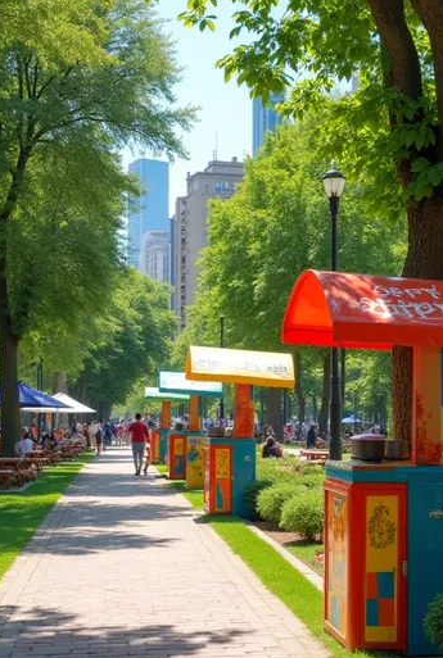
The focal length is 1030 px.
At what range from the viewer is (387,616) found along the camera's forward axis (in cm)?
762

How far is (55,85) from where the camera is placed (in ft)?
91.1

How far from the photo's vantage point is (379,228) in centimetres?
4347

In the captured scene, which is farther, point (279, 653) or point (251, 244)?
point (251, 244)

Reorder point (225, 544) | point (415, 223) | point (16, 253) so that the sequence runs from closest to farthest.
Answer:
point (415, 223)
point (225, 544)
point (16, 253)

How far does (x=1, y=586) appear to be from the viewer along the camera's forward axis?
36.2 feet

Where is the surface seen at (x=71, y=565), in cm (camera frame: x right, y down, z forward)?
(-186, 292, 1270)

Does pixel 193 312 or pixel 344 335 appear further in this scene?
pixel 193 312

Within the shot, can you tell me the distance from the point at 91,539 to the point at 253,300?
3093 cm

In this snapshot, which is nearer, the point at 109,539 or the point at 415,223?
the point at 415,223

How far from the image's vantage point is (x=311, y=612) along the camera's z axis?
9295 millimetres

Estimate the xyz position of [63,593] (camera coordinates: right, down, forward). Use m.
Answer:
(-1.64, 2.75, 10.67)

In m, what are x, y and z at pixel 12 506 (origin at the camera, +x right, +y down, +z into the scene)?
(-4.20, 3.56, 20.67)

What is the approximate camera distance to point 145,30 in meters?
29.7

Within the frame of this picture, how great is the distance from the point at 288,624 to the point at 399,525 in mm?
1904

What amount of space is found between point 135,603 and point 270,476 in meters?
10.2

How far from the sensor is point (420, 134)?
893 cm

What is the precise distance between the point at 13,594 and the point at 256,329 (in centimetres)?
3511

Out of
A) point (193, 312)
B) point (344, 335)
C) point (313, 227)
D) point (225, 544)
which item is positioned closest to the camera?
point (344, 335)

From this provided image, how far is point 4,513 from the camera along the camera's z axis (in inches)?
746

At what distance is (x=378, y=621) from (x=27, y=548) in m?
7.71

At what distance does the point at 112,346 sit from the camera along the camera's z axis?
68.5m

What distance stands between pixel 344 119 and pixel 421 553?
5584mm
